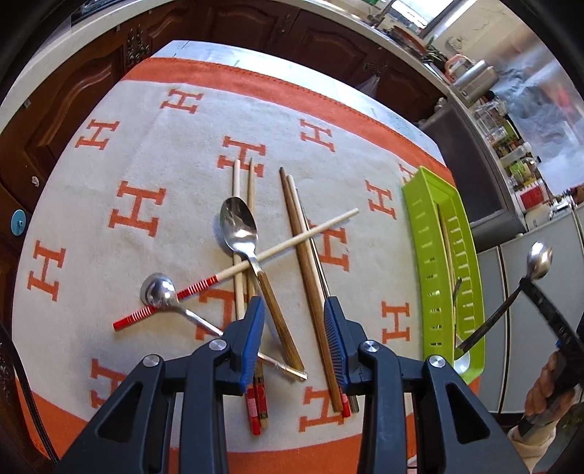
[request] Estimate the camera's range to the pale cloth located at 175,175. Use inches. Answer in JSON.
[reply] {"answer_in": 6.8}
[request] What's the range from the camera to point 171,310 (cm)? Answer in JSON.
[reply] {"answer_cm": 14.1}
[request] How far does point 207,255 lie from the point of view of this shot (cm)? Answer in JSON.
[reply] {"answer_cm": 16.5}
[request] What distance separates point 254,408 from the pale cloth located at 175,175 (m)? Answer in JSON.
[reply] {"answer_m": 0.202}
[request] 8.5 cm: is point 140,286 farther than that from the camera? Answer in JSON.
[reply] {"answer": true}
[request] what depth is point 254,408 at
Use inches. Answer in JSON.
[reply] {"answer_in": 5.3}
